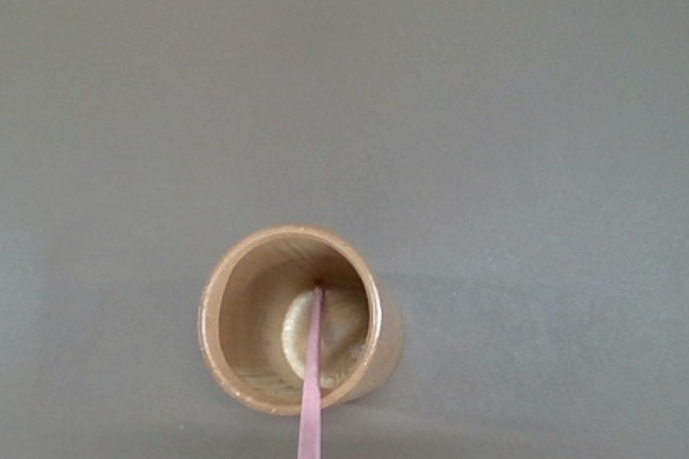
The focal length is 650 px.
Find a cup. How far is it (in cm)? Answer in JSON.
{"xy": [259, 290], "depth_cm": 34.2}
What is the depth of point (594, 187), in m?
0.381
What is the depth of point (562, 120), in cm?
38.8
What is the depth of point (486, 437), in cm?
38.3
